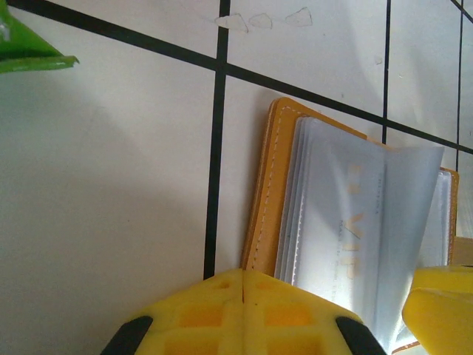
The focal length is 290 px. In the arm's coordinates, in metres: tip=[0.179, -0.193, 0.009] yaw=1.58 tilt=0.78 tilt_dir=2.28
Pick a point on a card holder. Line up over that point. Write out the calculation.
Card holder: at (263, 200)
Where the gripper would land: (233, 283)
Error right in the picture ≈ 0.006 m
Error up in the picture ≈ 0.027 m
Picture right, in the arm's axes = (cos(yaw), sin(yaw)) = (cos(1.58), sin(1.58)) = (-0.009, 1.000)
Picture up, in the arm's axes = (-sin(yaw), cos(yaw)) = (-1.000, -0.009)
Move = error right × picture right + error up × picture up = 0.006 × (-0.009, 1.000) + 0.027 × (-1.000, -0.009) = (-0.027, 0.006) m
New position = tip + move = (0.179, -0.193) + (-0.027, 0.006) = (0.152, -0.187) m
Length of the move = √((-0.027)² + 0.006²) = 0.028 m
Already lined up (within 0.02 m)? 0.028 ≥ 0.02, so no
